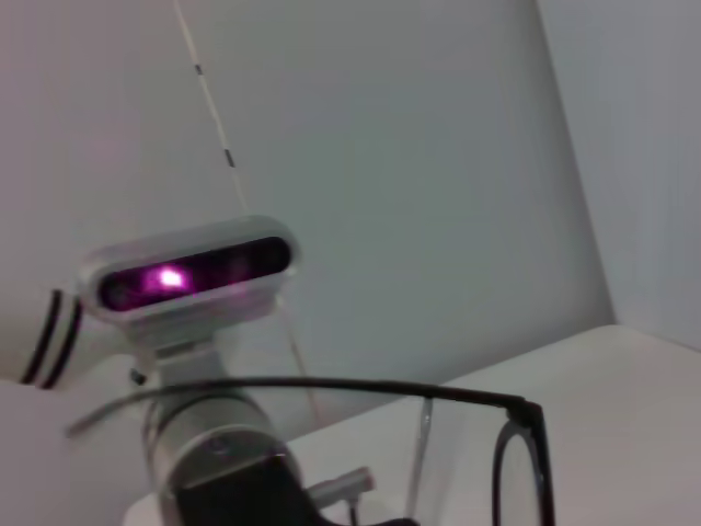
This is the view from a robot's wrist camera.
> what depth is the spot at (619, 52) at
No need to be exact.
0.66 meters
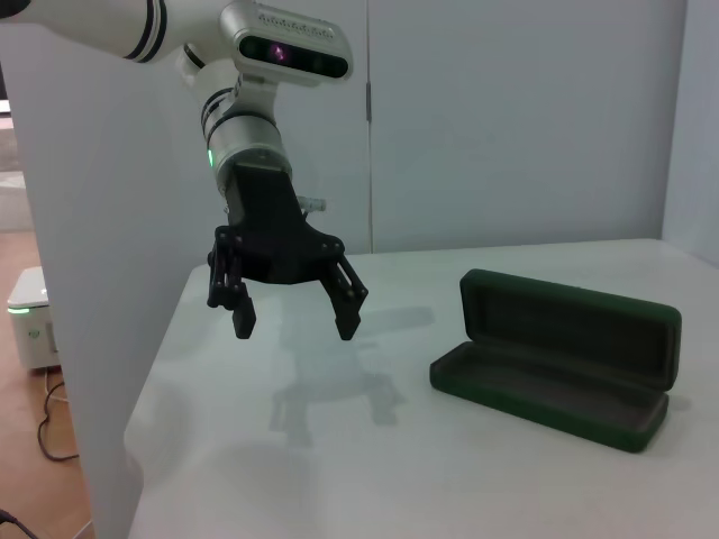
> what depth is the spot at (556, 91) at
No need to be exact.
0.84 meters
